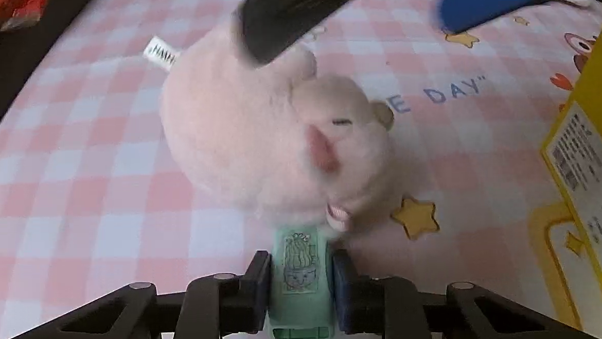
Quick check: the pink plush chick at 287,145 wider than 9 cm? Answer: no
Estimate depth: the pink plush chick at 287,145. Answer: 13.2 cm
